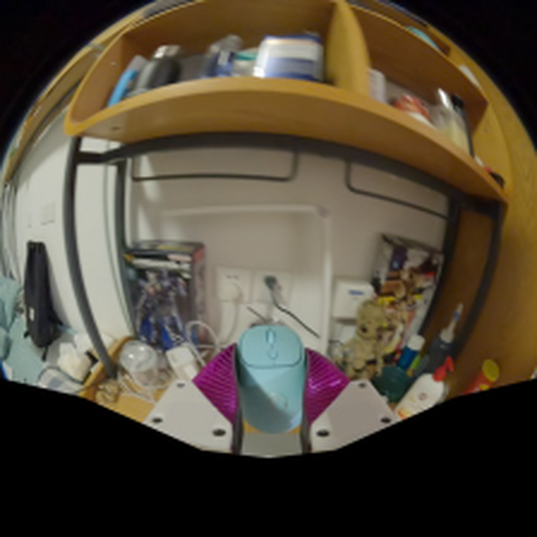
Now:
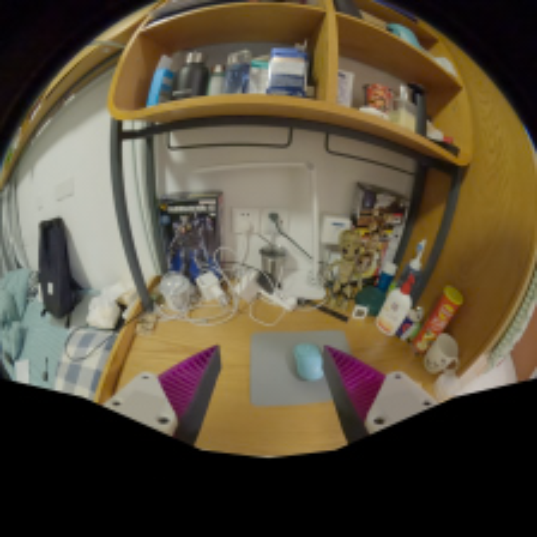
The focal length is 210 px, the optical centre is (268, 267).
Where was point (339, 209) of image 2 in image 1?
[358, 272]
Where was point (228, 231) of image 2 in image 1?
[212, 295]
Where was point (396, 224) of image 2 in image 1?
[428, 286]
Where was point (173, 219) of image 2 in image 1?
[140, 275]
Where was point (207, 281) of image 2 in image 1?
[180, 358]
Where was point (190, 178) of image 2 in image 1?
[166, 222]
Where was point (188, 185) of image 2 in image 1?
[162, 232]
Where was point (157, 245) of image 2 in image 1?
[126, 301]
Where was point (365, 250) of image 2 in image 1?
[388, 323]
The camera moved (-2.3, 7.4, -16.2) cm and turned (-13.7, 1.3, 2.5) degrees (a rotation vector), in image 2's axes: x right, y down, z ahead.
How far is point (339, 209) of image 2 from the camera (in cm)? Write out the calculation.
Same point in image 1: (358, 272)
Lens distortion: too large to triangulate
Depth by eye ≈ 64.1 cm
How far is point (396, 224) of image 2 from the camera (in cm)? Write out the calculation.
Same point in image 1: (428, 286)
Lens distortion: too large to triangulate
Depth by eye ≈ 58.9 cm
